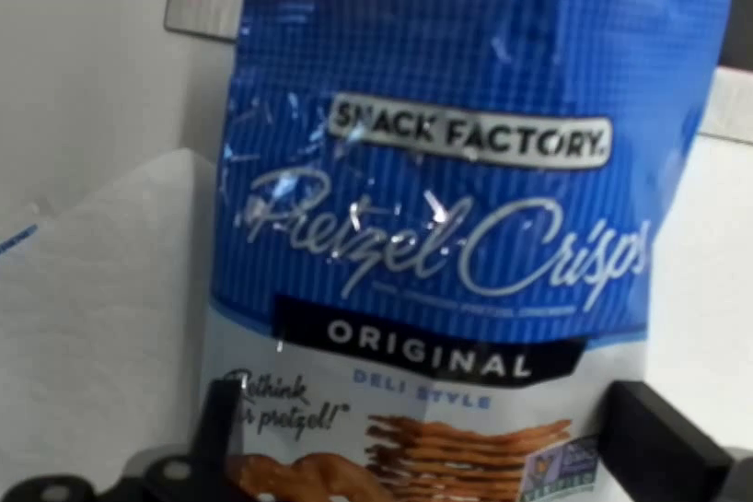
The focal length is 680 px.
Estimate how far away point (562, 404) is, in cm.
14.4
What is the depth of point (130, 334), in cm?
18.4
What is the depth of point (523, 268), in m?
0.13
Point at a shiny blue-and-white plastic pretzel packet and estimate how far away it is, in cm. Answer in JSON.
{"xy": [428, 249], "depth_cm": 13.1}
